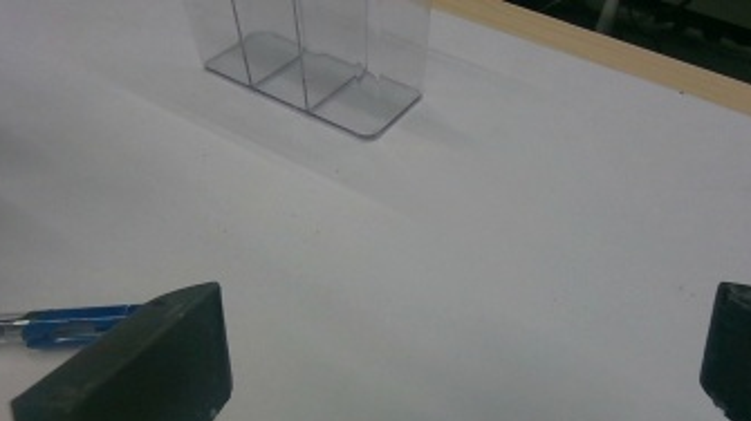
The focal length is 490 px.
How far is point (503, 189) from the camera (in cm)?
24.8
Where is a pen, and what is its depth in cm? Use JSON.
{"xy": [43, 330], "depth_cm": 16.9}
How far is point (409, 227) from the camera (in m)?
0.226
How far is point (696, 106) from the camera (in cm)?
30.6
